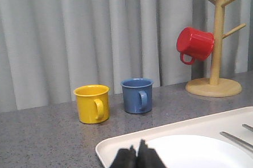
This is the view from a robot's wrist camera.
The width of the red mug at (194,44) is 9.3 cm.
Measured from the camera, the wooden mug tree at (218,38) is 73.5 cm away.
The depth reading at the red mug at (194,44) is 69.0 cm.
